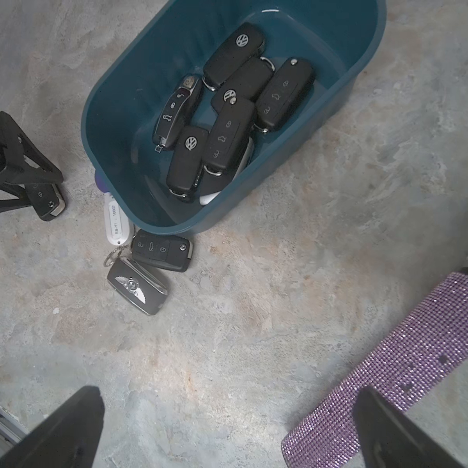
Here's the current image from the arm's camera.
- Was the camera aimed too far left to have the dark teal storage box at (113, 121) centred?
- No
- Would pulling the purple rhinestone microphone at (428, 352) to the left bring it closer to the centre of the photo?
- Yes
